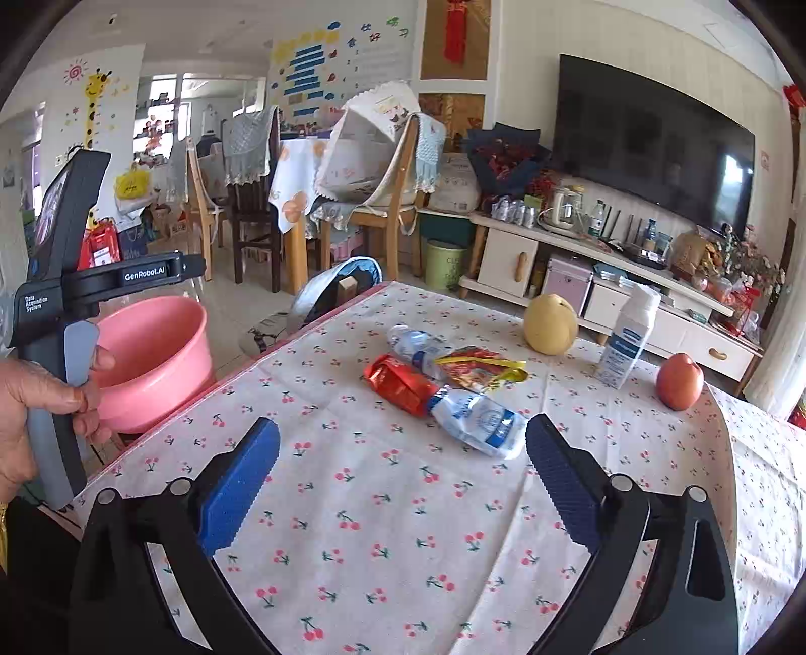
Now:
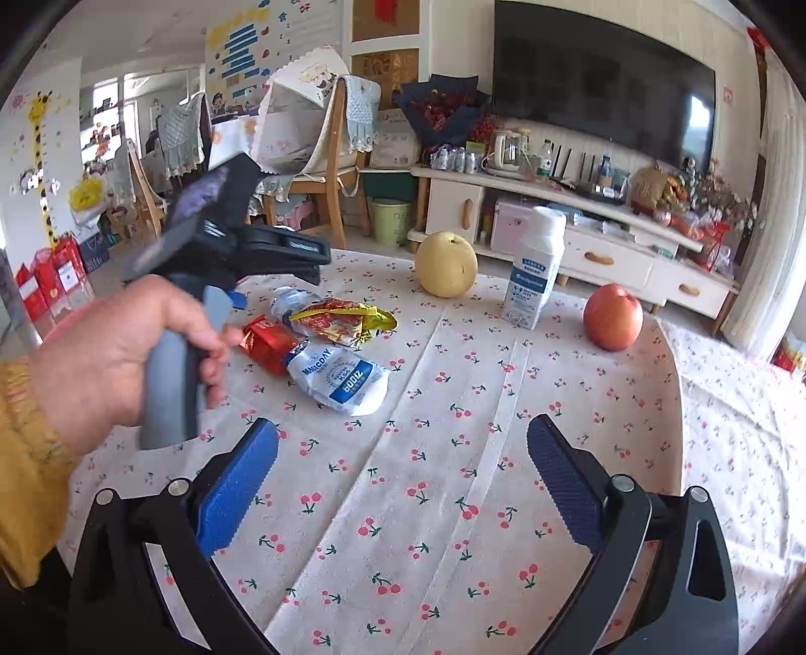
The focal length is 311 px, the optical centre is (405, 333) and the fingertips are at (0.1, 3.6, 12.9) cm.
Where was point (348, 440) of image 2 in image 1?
[498, 482]
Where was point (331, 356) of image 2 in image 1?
[475, 402]
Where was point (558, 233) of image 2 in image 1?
[656, 310]
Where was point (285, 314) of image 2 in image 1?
[416, 354]
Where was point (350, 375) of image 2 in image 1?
[500, 422]
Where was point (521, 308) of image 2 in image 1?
[613, 370]
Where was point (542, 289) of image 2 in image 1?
[633, 355]
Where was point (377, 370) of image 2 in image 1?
[520, 418]
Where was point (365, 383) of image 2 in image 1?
[512, 430]
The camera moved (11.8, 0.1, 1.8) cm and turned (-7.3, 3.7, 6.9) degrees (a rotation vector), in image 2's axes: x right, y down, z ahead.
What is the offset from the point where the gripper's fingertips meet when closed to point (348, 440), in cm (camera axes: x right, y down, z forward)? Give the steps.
Same point in image 1: (498, 482)
Lens distortion: too large to triangulate
Depth by eye ≈ 22.7 cm
Right of the camera ≈ -4.4 cm
Down from the camera ≈ 8.2 cm
Offset = (right, down, depth) - fingertips = (-4.4, 8.2, 22.7) - (0.1, 3.6, 12.9) = (-4.5, 4.6, 9.8) cm
Between the fingers? no
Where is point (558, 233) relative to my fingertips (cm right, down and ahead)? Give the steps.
Same point in image 1: (656, 310)
Lens distortion: too large to triangulate
Depth by eye ≈ 27.9 cm
Right of the camera ≈ 15.7 cm
Down from the camera ≈ -10.3 cm
Offset = (right, down, depth) - fingertips = (15.7, -10.3, 27.9) - (0.1, 3.6, 12.9) = (15.6, -13.9, 15.0) cm
Between the fingers? no
